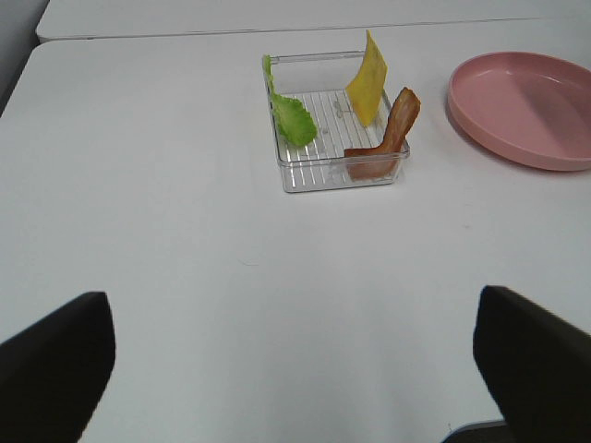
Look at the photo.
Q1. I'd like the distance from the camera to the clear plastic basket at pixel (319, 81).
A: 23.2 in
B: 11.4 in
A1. A

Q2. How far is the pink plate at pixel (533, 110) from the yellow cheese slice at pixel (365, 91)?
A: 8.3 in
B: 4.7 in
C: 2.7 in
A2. A

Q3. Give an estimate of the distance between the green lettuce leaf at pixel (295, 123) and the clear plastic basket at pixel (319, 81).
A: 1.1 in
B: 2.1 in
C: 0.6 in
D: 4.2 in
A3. D

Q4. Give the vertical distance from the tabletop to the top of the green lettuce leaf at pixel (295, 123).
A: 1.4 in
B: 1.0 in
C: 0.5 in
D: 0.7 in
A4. A

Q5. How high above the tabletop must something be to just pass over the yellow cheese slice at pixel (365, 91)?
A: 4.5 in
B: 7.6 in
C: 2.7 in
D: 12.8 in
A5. C

